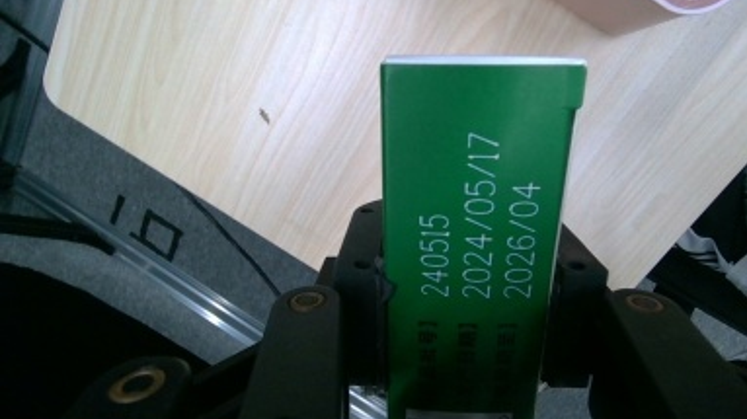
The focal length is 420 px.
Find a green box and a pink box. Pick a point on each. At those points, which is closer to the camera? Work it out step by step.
Green box: at (478, 112), depth ≈ 6.7 cm
Pink box: at (625, 4), depth ≈ 25.0 cm
Compare the depths: 6.7 < 25.0
Answer: green box
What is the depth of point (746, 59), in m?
0.33
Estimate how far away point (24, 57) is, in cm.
108.4
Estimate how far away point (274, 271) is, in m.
1.17
